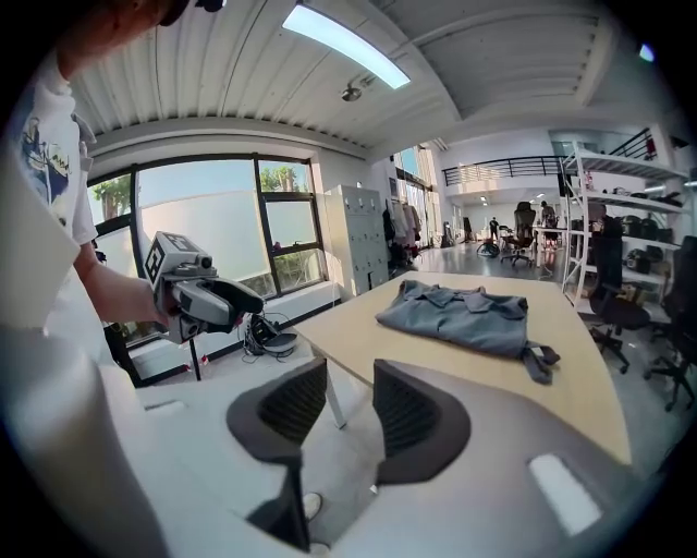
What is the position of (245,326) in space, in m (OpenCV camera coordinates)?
(-1.279, 0.558, 1.773)

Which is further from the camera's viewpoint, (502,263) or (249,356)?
(502,263)

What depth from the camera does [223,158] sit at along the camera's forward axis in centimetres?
162.3

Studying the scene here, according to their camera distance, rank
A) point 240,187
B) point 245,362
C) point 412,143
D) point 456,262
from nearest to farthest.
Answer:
point 245,362 → point 240,187 → point 412,143 → point 456,262

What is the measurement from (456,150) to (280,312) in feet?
29.368

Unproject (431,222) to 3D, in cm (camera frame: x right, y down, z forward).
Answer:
(327.0, -232.3, 597.2)

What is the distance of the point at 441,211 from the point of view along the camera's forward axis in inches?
232.04

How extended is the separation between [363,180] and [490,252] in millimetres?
3823

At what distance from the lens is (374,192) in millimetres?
2607

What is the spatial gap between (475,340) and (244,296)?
0.519 m

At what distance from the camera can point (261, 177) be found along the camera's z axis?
2.048 m

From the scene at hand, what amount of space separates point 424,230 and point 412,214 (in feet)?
8.206

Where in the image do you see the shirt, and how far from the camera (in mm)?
[462,314], 495 mm

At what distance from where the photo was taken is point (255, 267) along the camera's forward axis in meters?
2.187

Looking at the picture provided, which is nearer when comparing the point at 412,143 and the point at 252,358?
the point at 252,358

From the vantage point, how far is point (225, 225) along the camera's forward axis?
184.7 cm

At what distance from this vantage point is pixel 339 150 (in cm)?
248.8

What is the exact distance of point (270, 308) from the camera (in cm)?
206.7
